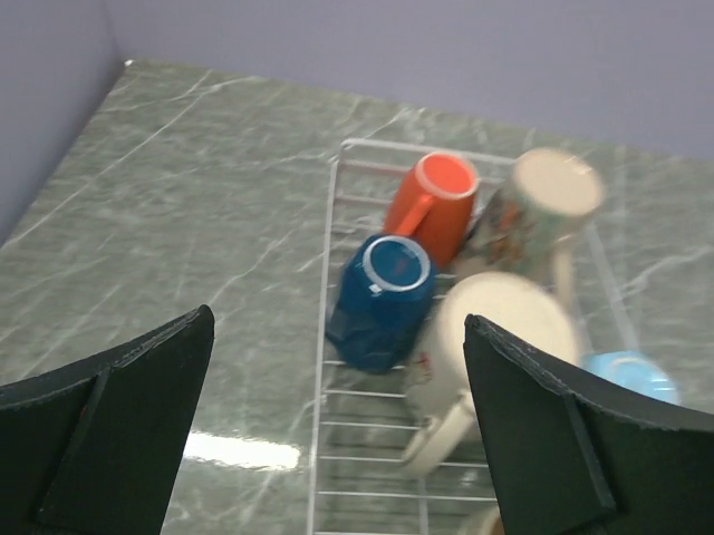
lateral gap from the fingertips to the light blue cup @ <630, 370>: 0.193 m to the right
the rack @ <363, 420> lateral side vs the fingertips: right
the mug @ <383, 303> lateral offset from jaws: 0.024 m to the right
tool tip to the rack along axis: 0.069 m
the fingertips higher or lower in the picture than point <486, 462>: higher
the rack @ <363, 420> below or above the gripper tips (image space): below
